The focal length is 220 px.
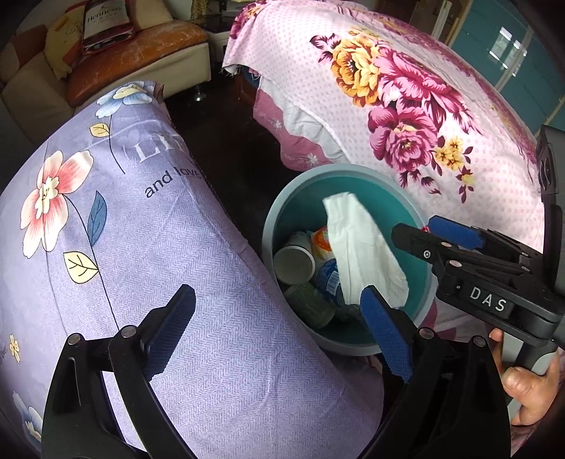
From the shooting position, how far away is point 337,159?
16.99 inches

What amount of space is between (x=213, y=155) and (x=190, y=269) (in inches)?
32.04

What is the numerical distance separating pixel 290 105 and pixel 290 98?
2.0cm

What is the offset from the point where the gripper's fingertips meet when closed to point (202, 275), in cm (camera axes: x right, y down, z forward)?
(-5.4, -0.1, 2.0)

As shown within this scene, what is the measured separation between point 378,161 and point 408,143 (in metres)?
0.071

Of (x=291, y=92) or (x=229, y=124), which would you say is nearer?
(x=291, y=92)

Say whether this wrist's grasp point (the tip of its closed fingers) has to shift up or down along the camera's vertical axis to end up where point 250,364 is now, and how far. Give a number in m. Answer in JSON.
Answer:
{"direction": "down", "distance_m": 0.059}

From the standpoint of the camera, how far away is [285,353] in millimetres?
134

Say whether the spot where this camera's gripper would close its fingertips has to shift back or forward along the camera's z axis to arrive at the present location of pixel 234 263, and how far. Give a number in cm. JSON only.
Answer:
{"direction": "forward", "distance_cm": 2.6}

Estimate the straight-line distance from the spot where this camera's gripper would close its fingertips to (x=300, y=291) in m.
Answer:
0.189

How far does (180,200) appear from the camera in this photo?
17.0 centimetres

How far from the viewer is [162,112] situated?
24.2 cm

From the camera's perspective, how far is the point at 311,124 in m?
0.432

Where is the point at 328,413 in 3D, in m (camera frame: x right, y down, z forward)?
(0.040, 0.139, 0.117)

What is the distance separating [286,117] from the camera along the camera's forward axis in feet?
1.495

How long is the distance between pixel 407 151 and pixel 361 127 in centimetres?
9.2

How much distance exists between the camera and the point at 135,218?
0.530 ft

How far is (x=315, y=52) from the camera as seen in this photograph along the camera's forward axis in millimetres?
291

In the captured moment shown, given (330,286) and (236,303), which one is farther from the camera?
(330,286)

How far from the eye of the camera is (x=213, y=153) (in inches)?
33.96

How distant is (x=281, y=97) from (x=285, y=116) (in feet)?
0.167

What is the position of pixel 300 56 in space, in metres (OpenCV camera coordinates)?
(0.046, -0.329, 0.313)

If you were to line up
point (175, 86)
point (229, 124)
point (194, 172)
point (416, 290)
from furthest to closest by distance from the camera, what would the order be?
point (229, 124) > point (175, 86) > point (416, 290) > point (194, 172)

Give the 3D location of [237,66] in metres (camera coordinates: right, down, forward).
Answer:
(-0.120, -0.508, 0.529)

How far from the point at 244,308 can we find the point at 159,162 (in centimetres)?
15.4

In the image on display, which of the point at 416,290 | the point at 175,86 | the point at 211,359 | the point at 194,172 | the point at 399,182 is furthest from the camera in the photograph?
the point at 175,86
